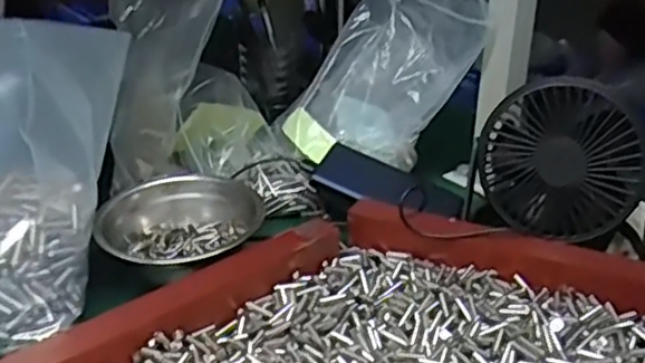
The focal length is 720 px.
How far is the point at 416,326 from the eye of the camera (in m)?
0.488

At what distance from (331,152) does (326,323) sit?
193 millimetres

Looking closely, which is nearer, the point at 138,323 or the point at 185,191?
the point at 138,323

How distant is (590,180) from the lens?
538mm

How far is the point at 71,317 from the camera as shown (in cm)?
49.7

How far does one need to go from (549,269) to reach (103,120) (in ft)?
1.172

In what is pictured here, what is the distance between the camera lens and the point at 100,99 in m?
0.550

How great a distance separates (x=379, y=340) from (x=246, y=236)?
15.7 centimetres

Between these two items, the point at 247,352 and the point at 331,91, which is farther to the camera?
the point at 331,91

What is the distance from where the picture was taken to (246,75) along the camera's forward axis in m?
0.759

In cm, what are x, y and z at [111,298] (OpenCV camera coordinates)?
(-16.0, 8.9, 55.6)

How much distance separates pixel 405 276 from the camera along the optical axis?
1.783 ft

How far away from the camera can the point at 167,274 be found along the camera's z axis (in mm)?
563

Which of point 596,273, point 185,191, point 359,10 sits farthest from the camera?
point 359,10

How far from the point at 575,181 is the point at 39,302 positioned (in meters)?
0.388

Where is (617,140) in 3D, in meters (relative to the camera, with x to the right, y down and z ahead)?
(0.220, -0.031, 0.528)

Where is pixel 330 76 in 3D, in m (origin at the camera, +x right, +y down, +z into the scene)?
(0.008, -0.100, 0.685)

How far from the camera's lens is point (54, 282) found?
19.20 inches

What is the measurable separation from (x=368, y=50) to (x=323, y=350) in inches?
12.64

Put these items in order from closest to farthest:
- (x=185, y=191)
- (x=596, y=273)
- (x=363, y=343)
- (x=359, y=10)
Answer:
(x=363, y=343) < (x=596, y=273) < (x=185, y=191) < (x=359, y=10)

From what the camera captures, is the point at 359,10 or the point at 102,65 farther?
the point at 359,10

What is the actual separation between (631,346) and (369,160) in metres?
0.278

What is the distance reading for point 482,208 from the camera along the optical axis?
58.8 cm
